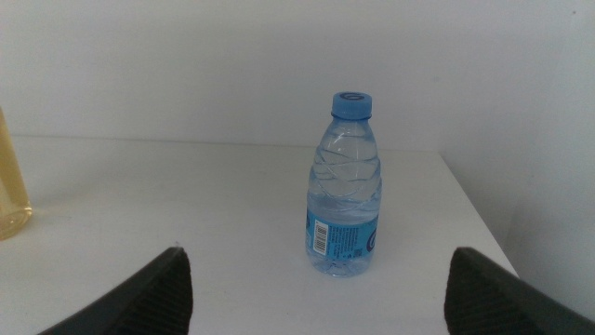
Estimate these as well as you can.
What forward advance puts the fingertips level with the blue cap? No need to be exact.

9 inches

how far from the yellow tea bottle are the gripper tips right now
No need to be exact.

17 inches

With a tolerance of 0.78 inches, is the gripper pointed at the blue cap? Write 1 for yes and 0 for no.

0

